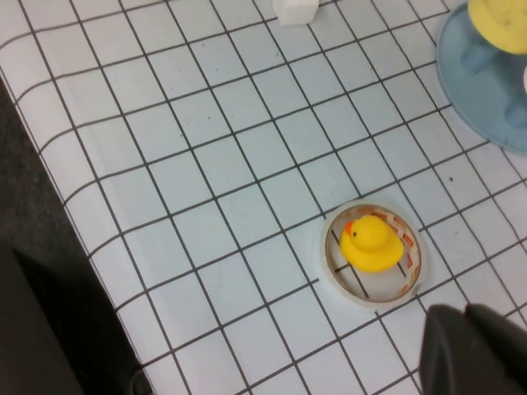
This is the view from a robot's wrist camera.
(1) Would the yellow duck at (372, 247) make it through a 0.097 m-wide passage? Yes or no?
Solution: yes
